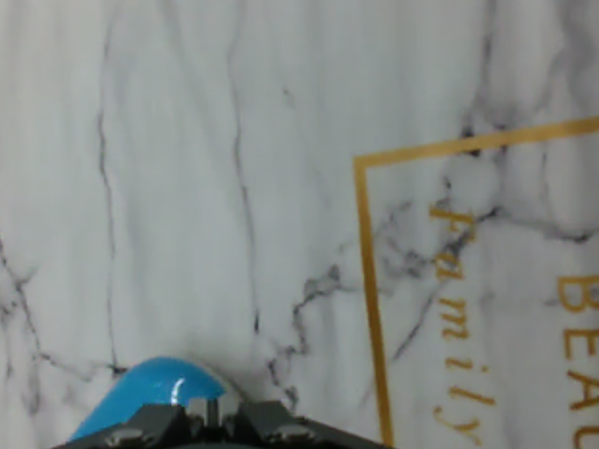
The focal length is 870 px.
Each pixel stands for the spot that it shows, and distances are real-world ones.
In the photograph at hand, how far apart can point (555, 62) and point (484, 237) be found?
7.0cm

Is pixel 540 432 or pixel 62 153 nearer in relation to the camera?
pixel 540 432

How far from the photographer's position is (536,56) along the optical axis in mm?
319

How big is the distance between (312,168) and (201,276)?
0.083 meters

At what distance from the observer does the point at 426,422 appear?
1.186ft

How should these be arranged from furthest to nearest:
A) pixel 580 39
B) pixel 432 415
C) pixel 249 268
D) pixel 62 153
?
1. pixel 62 153
2. pixel 249 268
3. pixel 432 415
4. pixel 580 39

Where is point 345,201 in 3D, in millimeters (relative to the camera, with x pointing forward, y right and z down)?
(368, 19, -10)

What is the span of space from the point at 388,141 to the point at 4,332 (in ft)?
0.890

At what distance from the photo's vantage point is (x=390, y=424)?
370 mm

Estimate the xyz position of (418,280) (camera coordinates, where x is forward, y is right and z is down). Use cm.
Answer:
(35.5, 4.7, 2.2)

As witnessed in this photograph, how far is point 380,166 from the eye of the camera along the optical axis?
35.7 cm

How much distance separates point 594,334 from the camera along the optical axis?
1.056ft

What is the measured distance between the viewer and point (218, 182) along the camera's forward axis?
403mm

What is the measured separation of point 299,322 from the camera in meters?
0.388

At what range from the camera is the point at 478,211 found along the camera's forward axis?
0.338 metres

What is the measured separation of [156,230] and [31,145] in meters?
0.099

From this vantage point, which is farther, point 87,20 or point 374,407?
point 87,20

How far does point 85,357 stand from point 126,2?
189 mm

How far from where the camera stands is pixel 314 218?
1.237 feet

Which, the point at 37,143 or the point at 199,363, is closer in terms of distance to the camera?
the point at 199,363

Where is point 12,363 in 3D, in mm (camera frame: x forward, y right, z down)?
(500, -167, 81)

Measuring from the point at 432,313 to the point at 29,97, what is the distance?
0.828 ft

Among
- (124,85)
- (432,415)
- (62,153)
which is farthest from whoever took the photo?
(62,153)
